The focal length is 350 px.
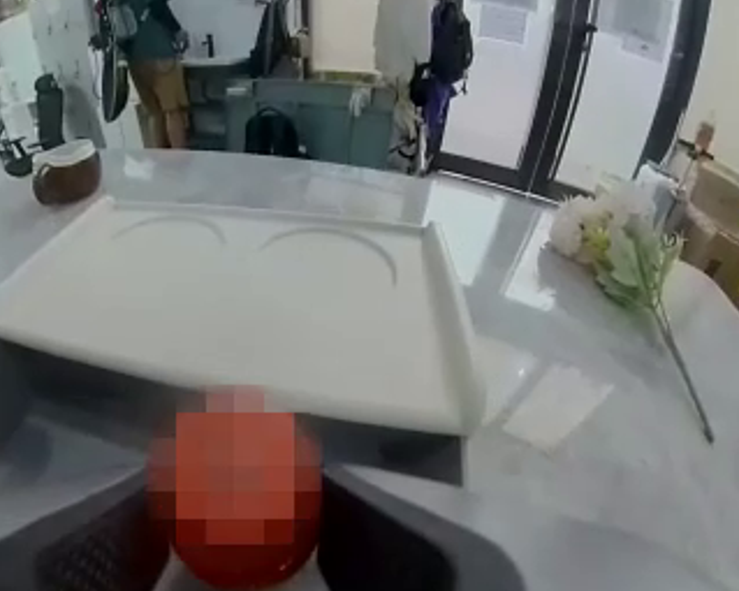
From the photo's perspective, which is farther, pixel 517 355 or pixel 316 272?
pixel 517 355

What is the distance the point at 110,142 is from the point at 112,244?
10.217 feet

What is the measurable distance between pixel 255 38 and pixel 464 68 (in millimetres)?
1371

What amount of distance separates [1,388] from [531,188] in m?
2.959

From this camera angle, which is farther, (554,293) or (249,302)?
(554,293)

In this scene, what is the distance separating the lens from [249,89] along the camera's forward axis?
6.049 ft

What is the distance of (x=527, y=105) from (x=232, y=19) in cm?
207.9

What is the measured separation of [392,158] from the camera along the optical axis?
7.195 ft

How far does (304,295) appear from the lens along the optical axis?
0.568 feet

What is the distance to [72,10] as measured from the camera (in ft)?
5.094

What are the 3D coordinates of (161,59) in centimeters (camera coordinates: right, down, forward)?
(-107.5, -137.8, 150.1)

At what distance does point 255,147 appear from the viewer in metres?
1.857

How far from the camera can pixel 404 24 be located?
5.880ft

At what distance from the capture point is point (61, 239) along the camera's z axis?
0.509 feet

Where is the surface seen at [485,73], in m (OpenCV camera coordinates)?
(0.853, -1.445, 2.208)

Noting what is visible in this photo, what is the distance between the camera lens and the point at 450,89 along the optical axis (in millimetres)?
2040
